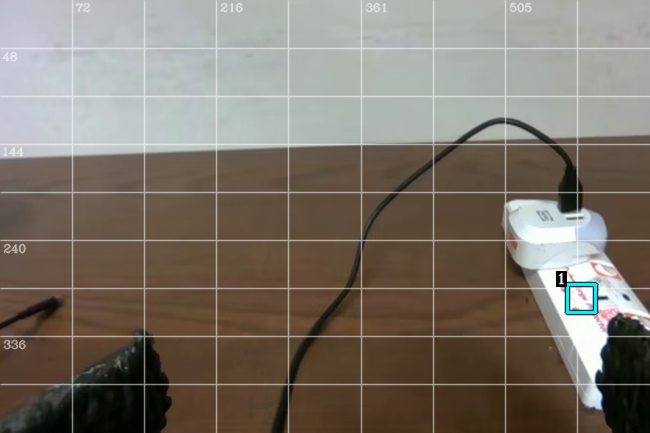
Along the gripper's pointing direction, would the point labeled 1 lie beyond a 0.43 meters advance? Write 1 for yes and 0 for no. 0
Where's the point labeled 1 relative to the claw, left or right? Right
